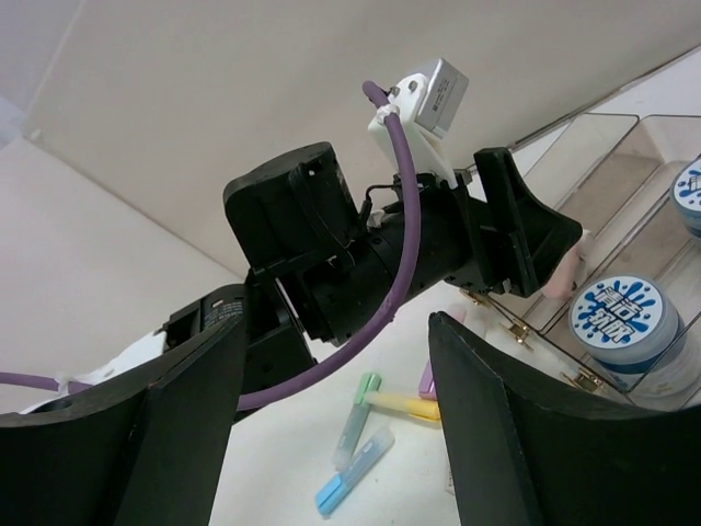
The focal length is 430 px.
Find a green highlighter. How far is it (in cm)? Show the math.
Pixel: (370, 380)
Endpoints: (337, 469), (374, 373)
Apparent span = sqrt((374 - 337)^2 + (469 - 373)^2) = 103 px
Actual span: about 11.9 cm
Distance = focal length * actual span / apparent span = 430 * 11.9 / 103 = 49.7 cm
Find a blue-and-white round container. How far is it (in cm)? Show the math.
Pixel: (624, 320)
Endpoints: (603, 367), (672, 304)
Apparent span = sqrt((672 - 603)^2 + (367 - 304)^2) = 93 px
Actual span: about 5.9 cm
Distance = focal length * actual span / apparent span = 430 * 5.9 / 93 = 27.3 cm
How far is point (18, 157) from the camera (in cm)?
82.2
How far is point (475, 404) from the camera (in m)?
0.09
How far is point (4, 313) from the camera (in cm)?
72.4
